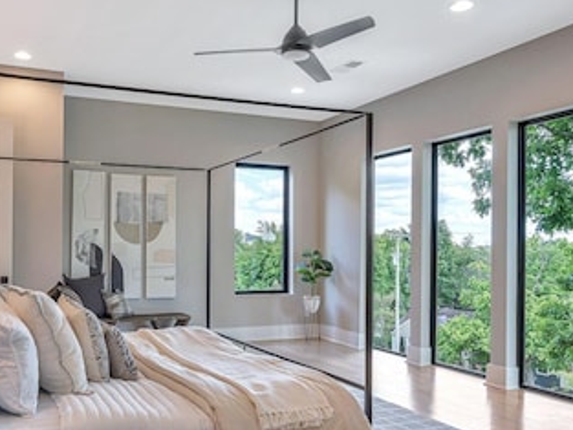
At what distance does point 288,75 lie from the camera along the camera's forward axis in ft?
20.5

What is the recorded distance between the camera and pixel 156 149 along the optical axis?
7293mm

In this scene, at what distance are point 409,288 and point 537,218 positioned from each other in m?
1.69

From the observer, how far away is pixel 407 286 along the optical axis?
6863 mm

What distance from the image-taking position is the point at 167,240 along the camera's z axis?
279 inches

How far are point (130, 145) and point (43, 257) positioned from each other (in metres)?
2.03

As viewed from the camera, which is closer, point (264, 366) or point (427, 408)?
point (264, 366)

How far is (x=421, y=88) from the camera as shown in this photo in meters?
6.73

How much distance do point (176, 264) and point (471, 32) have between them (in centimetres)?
405

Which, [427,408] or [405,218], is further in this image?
[405,218]

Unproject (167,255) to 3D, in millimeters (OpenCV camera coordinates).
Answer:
(-1478, 499, 7063)

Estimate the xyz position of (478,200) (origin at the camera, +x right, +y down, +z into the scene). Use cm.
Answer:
(186, -12, 610)

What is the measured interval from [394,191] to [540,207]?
1.97 metres

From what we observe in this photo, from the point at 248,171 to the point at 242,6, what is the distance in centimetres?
363

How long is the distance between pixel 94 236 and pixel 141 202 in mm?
718

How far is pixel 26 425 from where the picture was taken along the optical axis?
2.02 metres

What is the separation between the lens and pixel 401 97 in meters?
7.02

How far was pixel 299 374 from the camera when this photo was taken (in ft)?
8.94

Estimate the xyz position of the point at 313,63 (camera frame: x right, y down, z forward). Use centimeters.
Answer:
(17, -108, 447)

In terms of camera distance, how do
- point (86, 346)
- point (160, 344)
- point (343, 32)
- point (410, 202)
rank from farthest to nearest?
point (410, 202) > point (343, 32) > point (160, 344) > point (86, 346)

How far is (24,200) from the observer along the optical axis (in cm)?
560

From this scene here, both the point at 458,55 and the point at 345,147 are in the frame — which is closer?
the point at 458,55

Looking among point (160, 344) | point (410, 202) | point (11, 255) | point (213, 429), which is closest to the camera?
point (213, 429)
